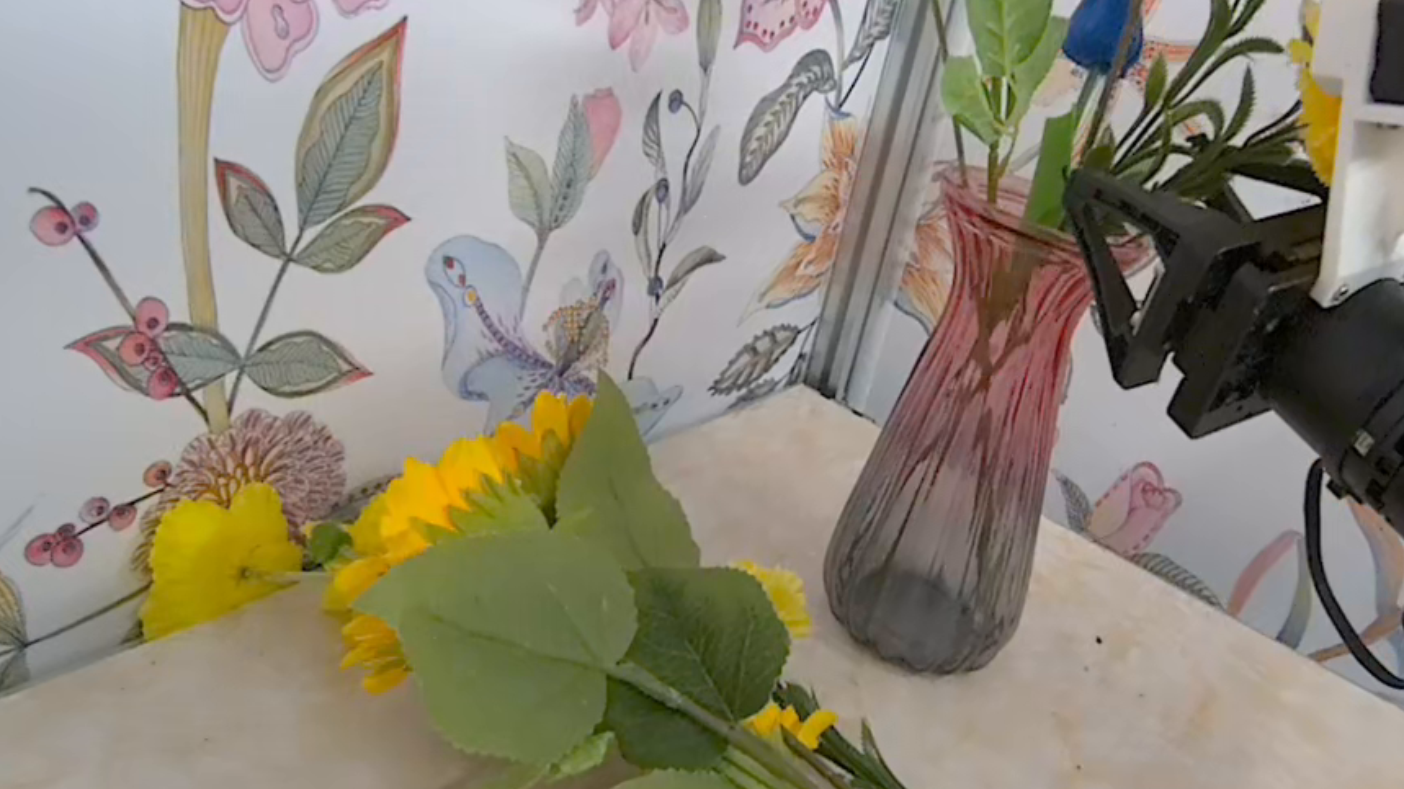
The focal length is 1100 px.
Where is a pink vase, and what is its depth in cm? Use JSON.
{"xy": [934, 539], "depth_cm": 52.5}
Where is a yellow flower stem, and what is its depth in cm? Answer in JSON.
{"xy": [205, 30], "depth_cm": 37.5}
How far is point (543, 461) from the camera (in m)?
0.435
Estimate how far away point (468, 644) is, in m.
0.335
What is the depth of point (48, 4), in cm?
33.3
